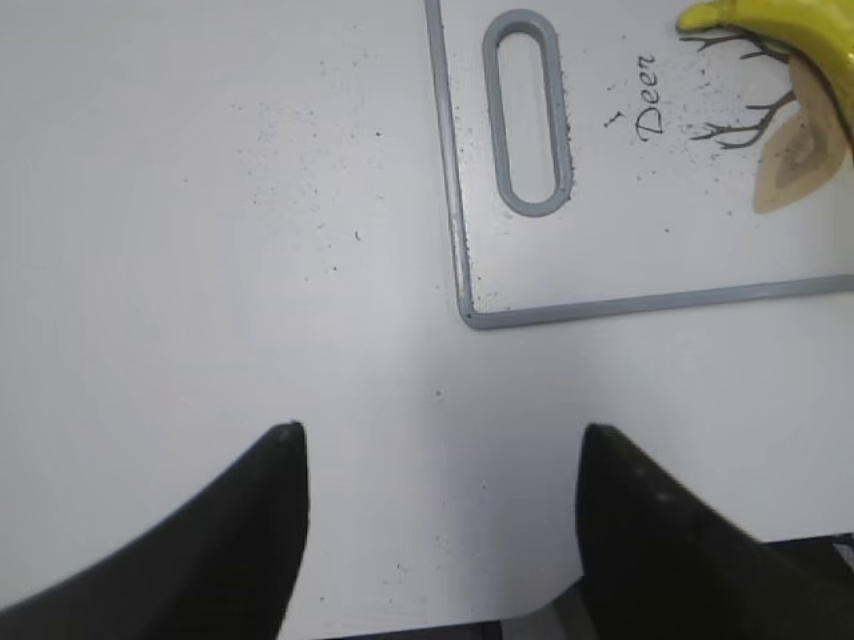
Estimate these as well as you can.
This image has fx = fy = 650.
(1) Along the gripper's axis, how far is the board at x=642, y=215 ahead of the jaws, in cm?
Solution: 24.4 centimeters in the pointing direction.
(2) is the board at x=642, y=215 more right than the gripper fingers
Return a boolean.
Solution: True
